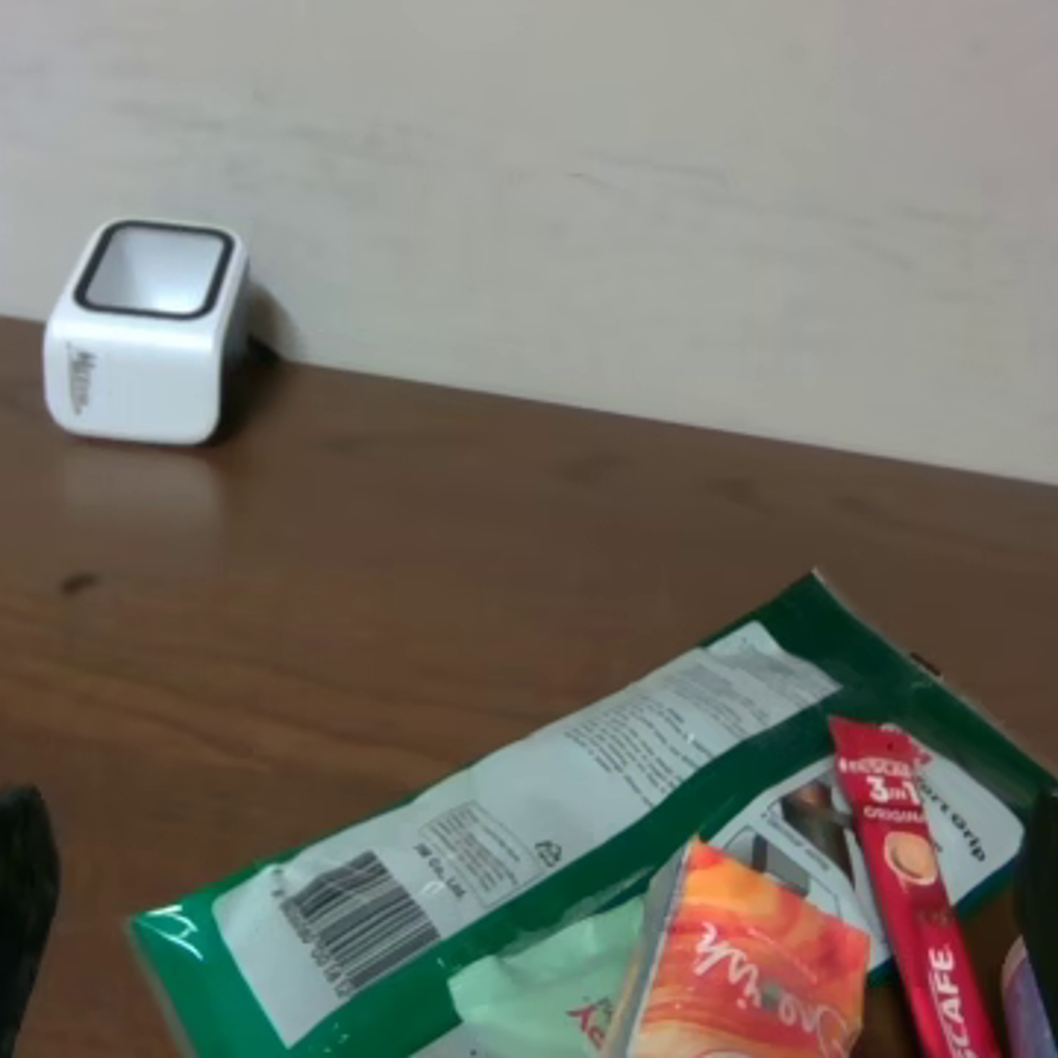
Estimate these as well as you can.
pos of the packet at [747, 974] relative to cam, x right, y down, z forward, in cm
(4.8, 9.8, 20.6)
What would the coordinates of the white barcode label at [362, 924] be in the camera's reference frame (x right, y down, z forward), in cm?
(-4.4, 10.8, 25.8)
